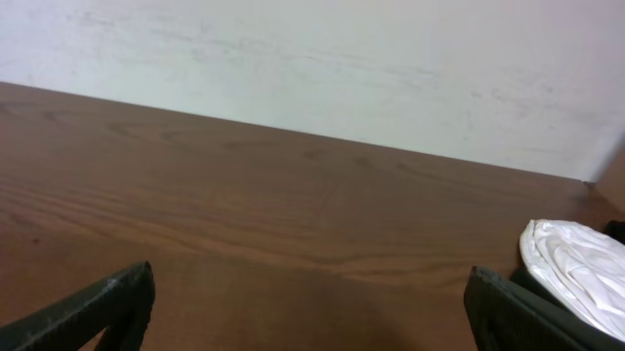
farther from camera (the surface at (503, 264) vs the surface at (375, 77)) = the surface at (375, 77)
the surface at (229, 111) observed depth = 60.3 centimetres
the surface at (598, 33)/the surface at (18, 266) farther from lens = the surface at (598, 33)
measured depth of the surface at (227, 266) = 31.0 centimetres
range to the surface at (275, 219) = 38.2 centimetres
straight-line distance the surface at (229, 111) to the surface at (598, 33) = 62.9 centimetres
